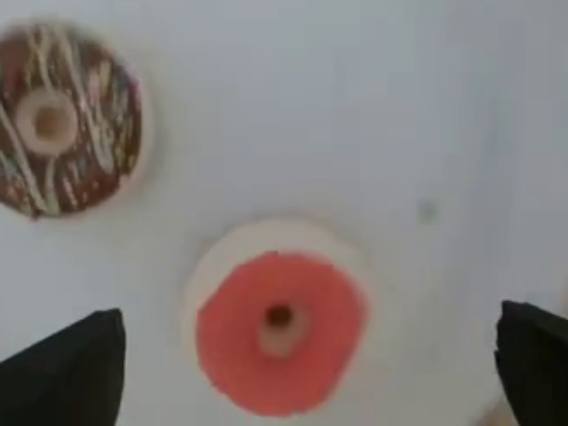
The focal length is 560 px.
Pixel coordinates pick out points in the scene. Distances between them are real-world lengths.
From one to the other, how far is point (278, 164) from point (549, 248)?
0.228ft

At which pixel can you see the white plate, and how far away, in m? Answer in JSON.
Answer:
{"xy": [422, 62], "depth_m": 0.142}

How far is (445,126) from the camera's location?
0.476 feet

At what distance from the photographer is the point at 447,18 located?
137 millimetres

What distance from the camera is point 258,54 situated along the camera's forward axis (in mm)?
141

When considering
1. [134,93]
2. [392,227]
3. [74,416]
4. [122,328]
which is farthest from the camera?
[392,227]

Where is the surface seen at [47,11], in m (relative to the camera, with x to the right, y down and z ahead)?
(-0.057, -0.049, 0.132)

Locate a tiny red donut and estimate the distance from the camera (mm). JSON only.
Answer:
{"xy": [278, 328], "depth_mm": 131}

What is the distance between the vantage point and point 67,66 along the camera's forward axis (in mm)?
126

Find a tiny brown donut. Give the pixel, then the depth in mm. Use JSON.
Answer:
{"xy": [47, 117], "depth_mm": 127}

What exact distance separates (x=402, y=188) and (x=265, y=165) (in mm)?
37

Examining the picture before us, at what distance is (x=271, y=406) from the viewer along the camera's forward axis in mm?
134

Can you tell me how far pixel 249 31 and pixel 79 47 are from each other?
0.041 m

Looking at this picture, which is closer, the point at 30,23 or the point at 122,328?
the point at 122,328

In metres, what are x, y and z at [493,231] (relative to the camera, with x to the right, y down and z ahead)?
(0.053, 0.005, 0.145)

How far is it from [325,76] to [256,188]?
34 millimetres

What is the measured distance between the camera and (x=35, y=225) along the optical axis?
13.6 cm

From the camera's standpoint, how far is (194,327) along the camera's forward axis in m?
0.133

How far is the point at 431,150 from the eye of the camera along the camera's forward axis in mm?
147

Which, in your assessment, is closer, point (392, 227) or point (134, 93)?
point (134, 93)
